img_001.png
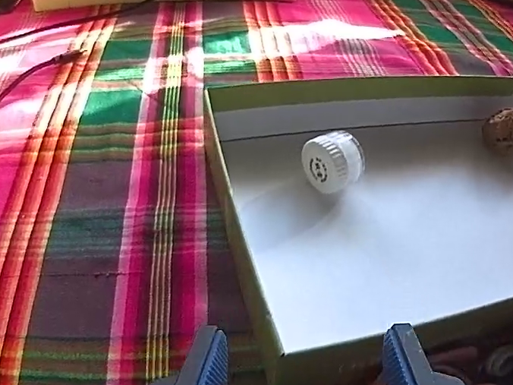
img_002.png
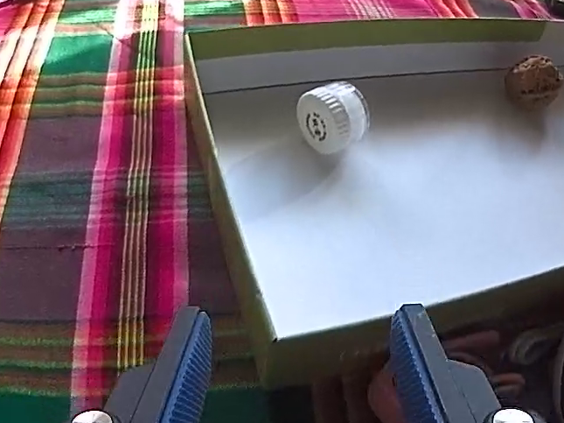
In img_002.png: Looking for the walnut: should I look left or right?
right
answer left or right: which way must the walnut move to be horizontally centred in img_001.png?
left
